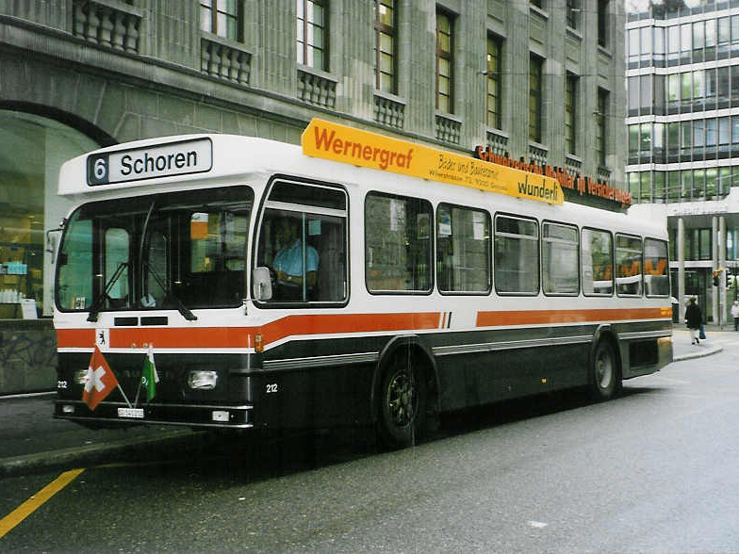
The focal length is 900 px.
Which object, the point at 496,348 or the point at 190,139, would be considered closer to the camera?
the point at 190,139

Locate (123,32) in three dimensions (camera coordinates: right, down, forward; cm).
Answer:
(-360, -357, 1313)

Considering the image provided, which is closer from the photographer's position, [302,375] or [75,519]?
[75,519]

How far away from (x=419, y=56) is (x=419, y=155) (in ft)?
35.9

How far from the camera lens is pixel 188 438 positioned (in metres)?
9.47

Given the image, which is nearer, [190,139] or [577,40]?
[190,139]

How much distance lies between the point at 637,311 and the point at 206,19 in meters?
8.55

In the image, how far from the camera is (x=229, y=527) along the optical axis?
6.03 m

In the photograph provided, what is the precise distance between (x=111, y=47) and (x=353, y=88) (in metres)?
5.94

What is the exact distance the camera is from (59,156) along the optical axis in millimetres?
13328

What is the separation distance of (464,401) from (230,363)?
149 inches

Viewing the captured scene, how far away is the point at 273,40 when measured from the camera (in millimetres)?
15671

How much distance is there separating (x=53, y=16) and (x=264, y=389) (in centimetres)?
724

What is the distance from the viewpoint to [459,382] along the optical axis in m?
10.2

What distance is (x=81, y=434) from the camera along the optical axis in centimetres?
946

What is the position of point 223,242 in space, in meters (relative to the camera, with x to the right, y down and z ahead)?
(-1.22, -0.29, 7.53)

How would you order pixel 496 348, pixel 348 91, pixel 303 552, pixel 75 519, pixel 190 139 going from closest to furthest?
pixel 303 552, pixel 75 519, pixel 190 139, pixel 496 348, pixel 348 91

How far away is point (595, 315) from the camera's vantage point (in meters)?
13.6

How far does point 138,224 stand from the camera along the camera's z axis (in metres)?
7.99

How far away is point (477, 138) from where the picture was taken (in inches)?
882

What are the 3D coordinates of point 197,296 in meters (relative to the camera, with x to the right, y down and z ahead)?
(-1.46, 0.16, 7.64)

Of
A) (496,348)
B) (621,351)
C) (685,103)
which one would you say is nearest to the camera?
(496,348)

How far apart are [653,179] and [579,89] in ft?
120
